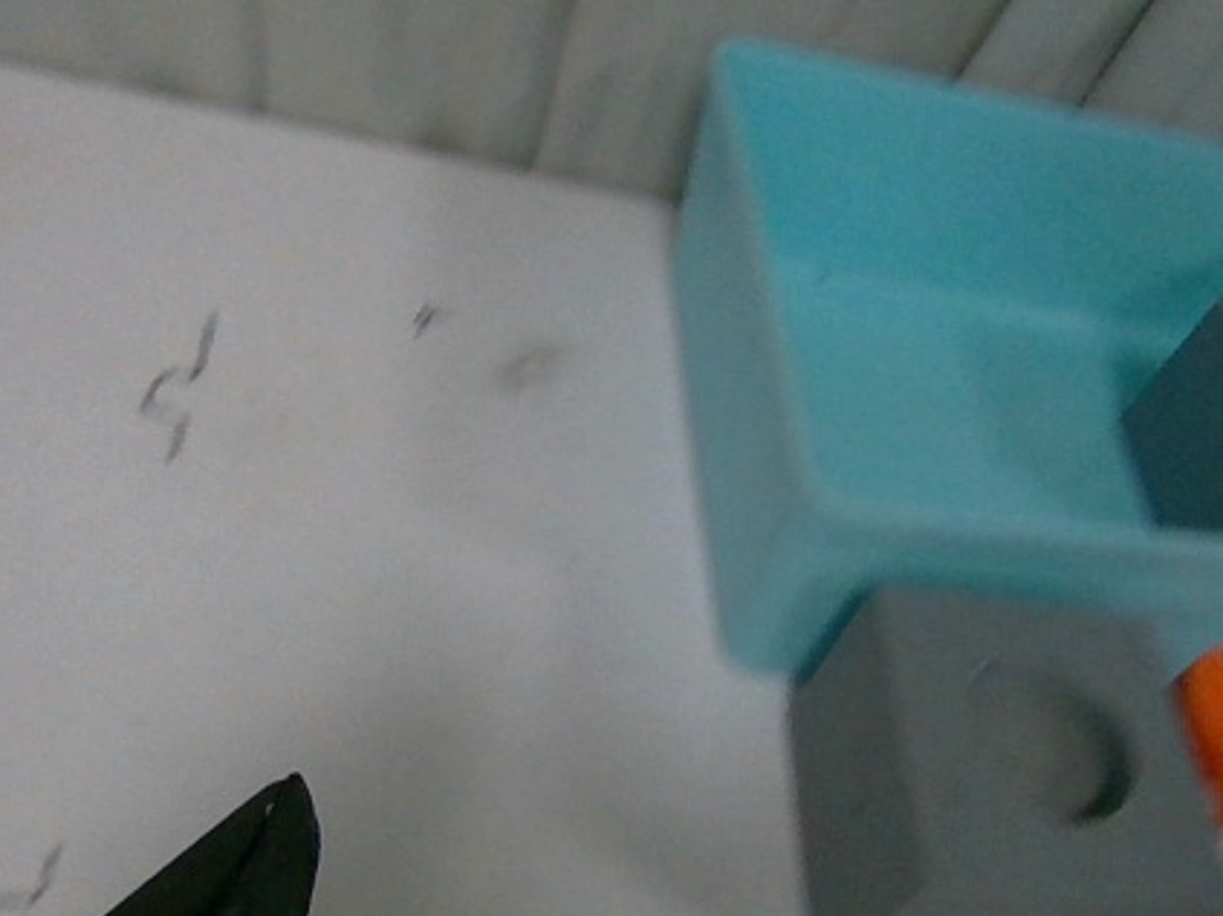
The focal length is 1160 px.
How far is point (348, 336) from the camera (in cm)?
44.7
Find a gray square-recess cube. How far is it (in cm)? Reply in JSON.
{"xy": [1010, 833], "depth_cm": 29.1}
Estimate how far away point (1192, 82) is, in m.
0.490
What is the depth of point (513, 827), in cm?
34.3
